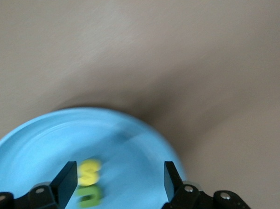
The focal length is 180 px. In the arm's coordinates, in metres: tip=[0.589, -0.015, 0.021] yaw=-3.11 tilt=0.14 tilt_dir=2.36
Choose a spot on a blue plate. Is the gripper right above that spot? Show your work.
Blue plate: at (135, 143)
Where the gripper would land: (120, 155)
Gap right in the picture: about 0.016 m
Gap up in the picture: about 0.013 m
Picture right, in the arm's axes = (cos(yaw), sin(yaw)) = (cos(-3.11), sin(-3.11)) = (-1.000, -0.032)
Picture up, in the arm's axes = (-sin(yaw), cos(yaw)) = (0.032, -1.000)
Move = gap right * picture right + gap up * picture up = 0.016 * (-1.000, -0.032) + 0.013 * (0.032, -1.000) = (-0.016, -0.014) m
Goal = tip + move = (0.589, -0.015) + (-0.016, -0.014) = (0.573, -0.029) m
Length of the move = sqrt((-0.016)^2 + (-0.014)^2) = 0.021 m
Lined up (within 0.02 m)? 0.021 >= 0.02, so no
